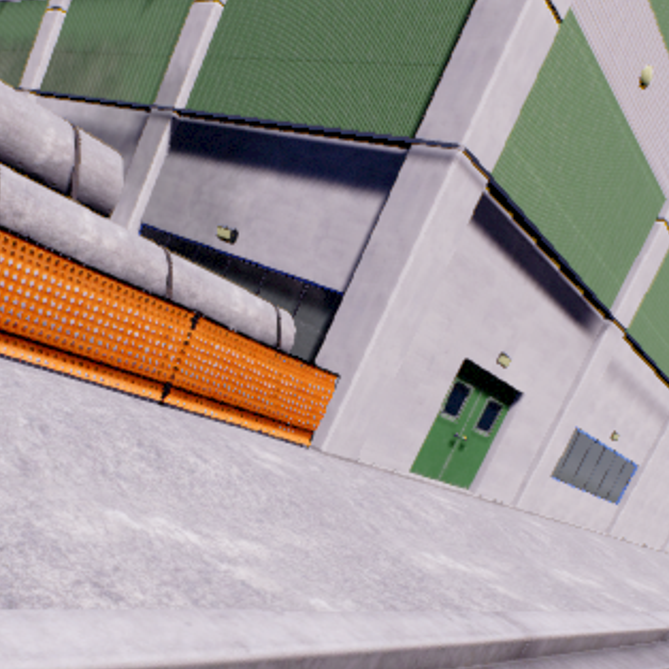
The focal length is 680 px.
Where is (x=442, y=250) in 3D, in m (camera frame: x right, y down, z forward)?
(1.69, -1.23, 11.54)

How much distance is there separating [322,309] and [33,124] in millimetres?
7033

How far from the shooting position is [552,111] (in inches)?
510

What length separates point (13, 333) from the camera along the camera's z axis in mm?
7085

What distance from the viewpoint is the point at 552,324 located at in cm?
1546

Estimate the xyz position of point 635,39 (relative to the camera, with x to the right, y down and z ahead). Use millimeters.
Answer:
(5441, -5162, 14120)

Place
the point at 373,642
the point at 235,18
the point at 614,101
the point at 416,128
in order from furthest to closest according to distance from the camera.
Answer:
the point at 235,18 → the point at 614,101 → the point at 416,128 → the point at 373,642

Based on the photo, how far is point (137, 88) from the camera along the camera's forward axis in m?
18.2

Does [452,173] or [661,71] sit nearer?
[452,173]

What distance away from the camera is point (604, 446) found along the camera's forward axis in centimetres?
2036

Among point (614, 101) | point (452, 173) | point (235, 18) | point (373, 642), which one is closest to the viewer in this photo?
point (373, 642)

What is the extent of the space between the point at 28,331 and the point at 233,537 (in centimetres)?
339

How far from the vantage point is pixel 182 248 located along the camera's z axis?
15.4 meters

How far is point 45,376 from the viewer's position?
23.6ft

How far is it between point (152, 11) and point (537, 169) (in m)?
11.2

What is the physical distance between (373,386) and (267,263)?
3546 millimetres

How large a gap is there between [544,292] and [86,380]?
997 cm

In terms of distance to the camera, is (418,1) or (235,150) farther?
(235,150)

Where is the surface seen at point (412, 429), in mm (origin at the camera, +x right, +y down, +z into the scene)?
(1447, 1864, 12880)

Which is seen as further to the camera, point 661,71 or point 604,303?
point 604,303

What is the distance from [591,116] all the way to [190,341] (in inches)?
363

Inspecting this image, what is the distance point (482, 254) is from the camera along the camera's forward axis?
41.9 feet

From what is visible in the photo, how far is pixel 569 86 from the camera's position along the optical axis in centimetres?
1307
